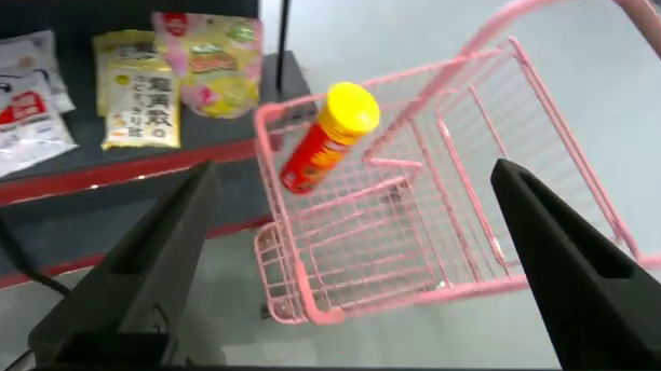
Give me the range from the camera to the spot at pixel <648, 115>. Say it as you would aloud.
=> Seventy-one inches
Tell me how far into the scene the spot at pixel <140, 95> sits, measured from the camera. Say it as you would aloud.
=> Twenty-seven inches
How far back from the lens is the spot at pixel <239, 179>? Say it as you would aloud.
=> Forty-three inches
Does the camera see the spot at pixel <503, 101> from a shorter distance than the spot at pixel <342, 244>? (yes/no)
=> No
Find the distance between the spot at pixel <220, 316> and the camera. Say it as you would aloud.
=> Forty-one inches
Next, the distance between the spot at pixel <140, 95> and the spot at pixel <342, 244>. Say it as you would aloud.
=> Twenty-nine inches
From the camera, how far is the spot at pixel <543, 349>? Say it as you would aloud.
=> Forty-nine inches
